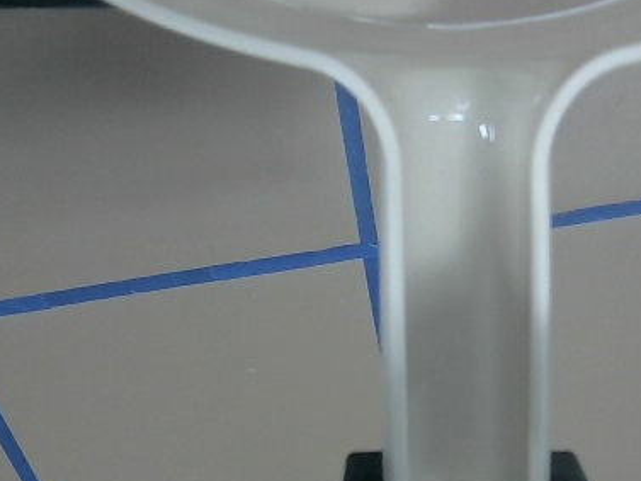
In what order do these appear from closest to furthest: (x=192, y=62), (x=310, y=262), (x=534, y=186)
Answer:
(x=534, y=186) → (x=192, y=62) → (x=310, y=262)

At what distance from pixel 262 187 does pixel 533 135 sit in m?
0.283

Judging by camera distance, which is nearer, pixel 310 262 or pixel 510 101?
pixel 510 101

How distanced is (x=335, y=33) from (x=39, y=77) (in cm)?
24.8

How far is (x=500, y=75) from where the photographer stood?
0.147 meters

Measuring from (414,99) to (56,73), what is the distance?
0.281 metres

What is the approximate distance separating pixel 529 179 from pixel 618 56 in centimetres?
3.0

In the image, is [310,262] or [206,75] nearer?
[206,75]

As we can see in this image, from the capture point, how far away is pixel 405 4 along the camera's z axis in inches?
7.95

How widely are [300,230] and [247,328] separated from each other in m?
0.070

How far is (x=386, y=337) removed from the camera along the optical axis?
0.147 m

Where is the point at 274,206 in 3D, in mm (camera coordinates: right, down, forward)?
(-23, -17, 422)

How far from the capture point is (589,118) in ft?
1.318

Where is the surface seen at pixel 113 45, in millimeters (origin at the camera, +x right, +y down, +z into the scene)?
(-93, -88, 381)

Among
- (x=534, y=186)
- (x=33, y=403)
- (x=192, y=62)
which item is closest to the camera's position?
(x=534, y=186)

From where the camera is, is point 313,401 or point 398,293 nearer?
point 398,293

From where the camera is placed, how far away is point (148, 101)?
0.394 metres

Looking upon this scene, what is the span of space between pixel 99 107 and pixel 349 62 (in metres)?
0.272

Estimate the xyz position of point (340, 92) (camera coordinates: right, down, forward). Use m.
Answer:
(0.010, -0.072, 0.396)

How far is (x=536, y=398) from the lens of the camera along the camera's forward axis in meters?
0.136

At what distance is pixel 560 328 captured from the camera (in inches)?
18.25

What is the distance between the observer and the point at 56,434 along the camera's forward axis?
1.605 feet

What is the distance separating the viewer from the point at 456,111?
14.7 centimetres
